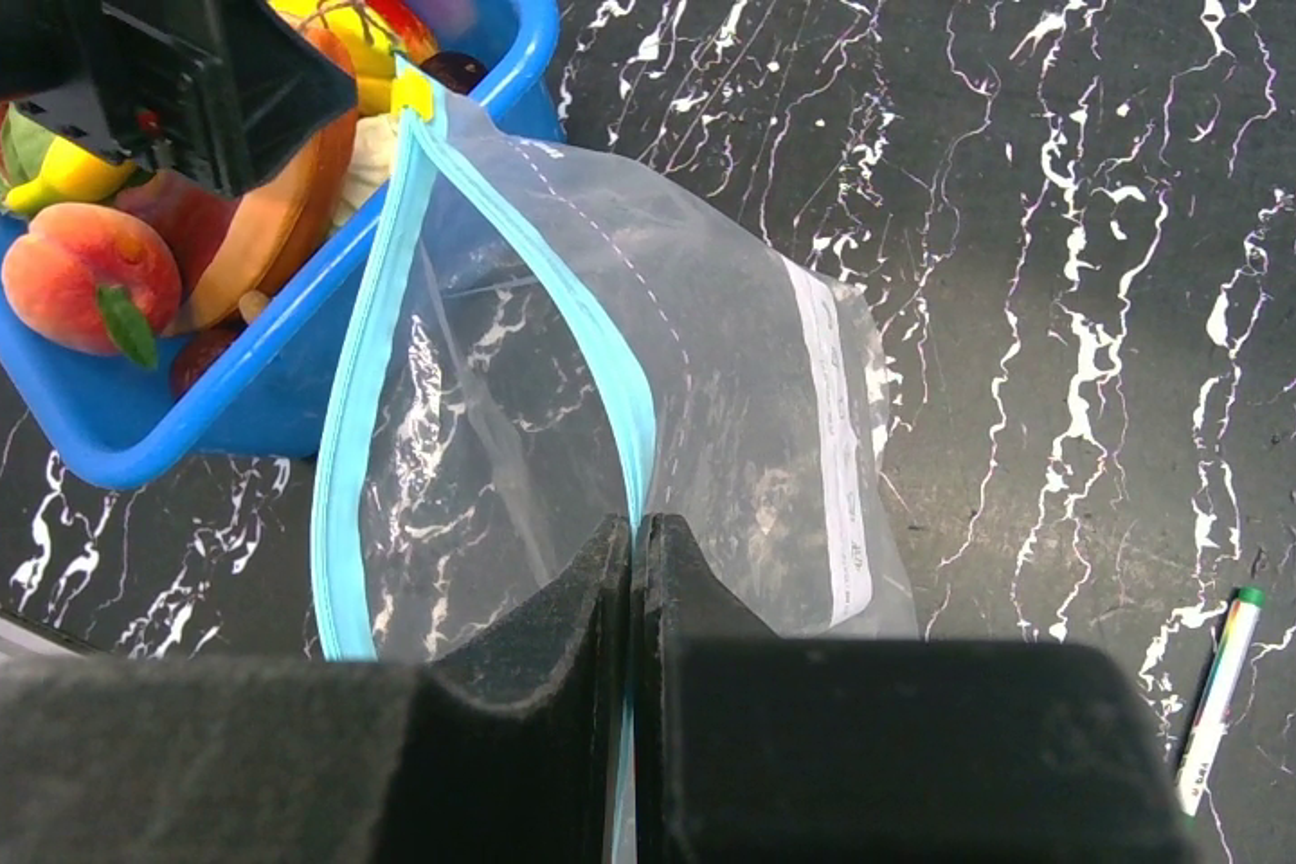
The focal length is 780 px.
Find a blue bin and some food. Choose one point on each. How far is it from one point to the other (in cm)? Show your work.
Blue bin: pixel (114, 422), depth ≈ 37.3 cm
Food: pixel (87, 270), depth ≈ 36.8 cm
Difference across the image ≈ 7.2 cm
Depth difference = 37.3 - 36.8 = 0.5 cm
Total distance = √(difference across the image² + depth difference²) = √(7.2² + 0.5²) = 7.2 cm
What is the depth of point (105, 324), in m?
0.377
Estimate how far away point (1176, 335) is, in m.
0.370
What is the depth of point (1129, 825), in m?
0.029
